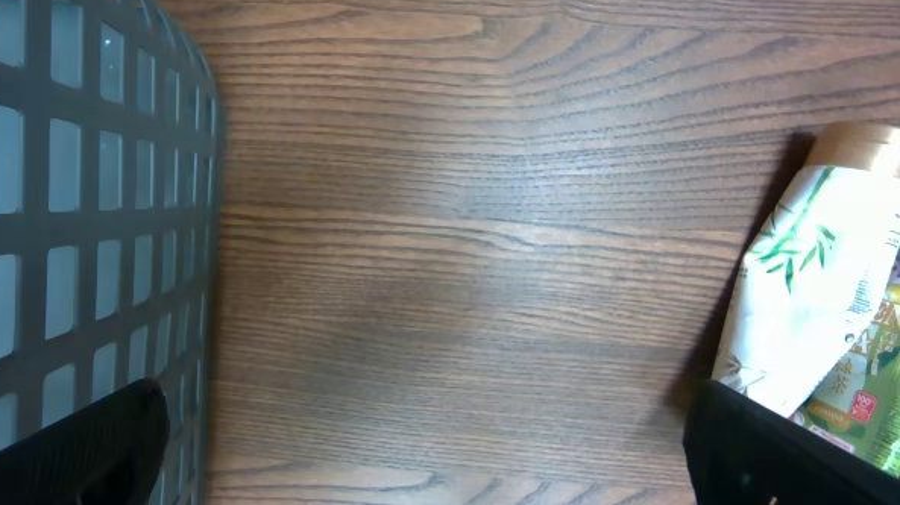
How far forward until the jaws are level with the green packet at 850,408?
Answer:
12.6 centimetres along the approach axis.
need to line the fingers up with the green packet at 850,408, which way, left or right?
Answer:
Right!
